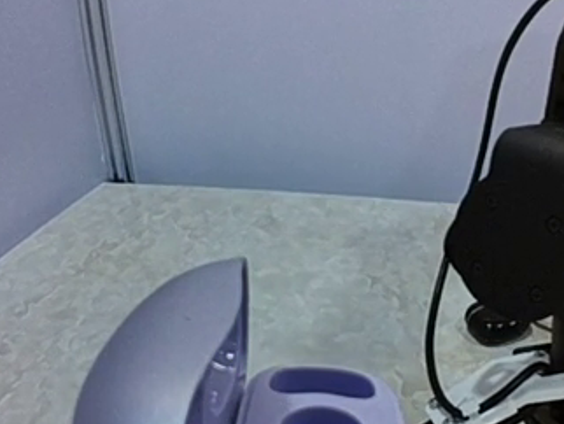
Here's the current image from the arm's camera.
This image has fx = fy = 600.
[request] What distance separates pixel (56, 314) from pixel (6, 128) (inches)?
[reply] 11.3 in
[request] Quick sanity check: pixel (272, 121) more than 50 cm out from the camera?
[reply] yes
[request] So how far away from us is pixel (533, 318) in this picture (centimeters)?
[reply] 20.2 cm
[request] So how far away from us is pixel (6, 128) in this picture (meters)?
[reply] 0.706 m
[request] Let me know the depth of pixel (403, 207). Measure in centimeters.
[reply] 71.1 cm
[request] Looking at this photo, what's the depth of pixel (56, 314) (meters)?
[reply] 0.558 m
